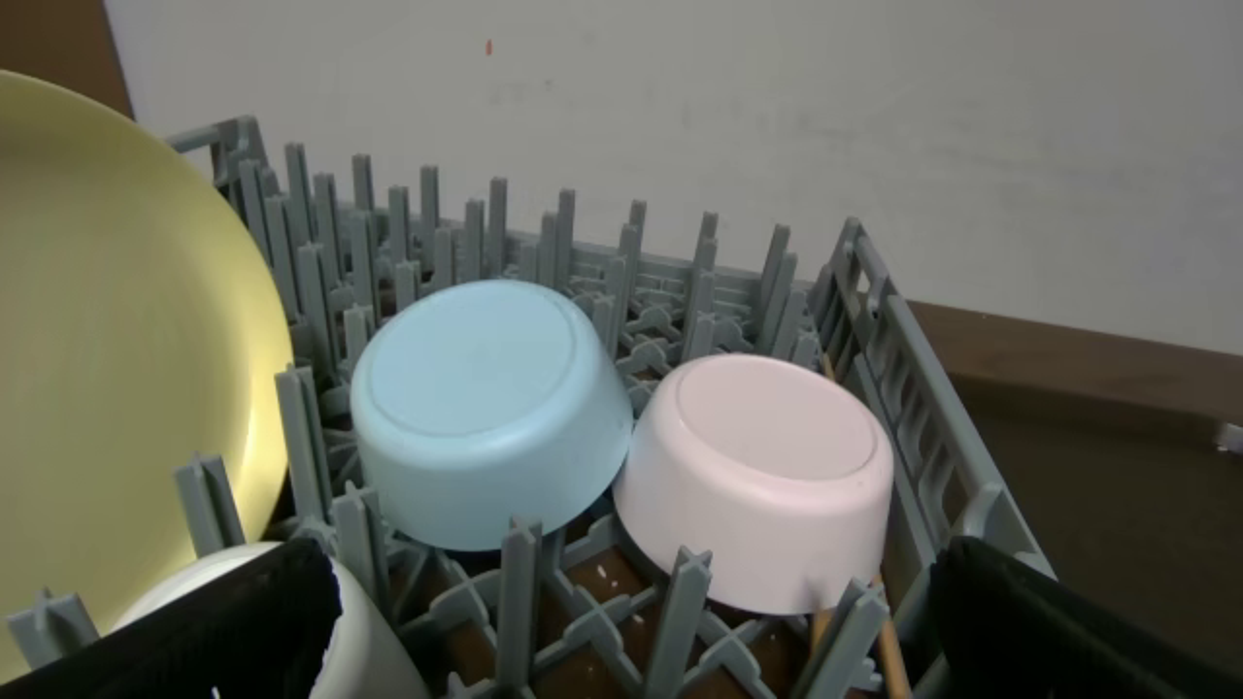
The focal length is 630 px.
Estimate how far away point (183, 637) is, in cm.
6.8
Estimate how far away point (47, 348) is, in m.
0.21
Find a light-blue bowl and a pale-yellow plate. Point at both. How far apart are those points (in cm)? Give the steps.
Light-blue bowl: pixel (490, 400), depth ≈ 23.1 cm
Pale-yellow plate: pixel (144, 338), depth ≈ 23.0 cm
Offset in the image plane ≈ 13.0 cm
Depth offset = 23.1 - 23.0 = 0.1 cm
Straight-line distance = √(offset in the image plane² + depth offset²) = √(13.0² + 0.1²) = 13.0 cm
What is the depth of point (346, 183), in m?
0.61
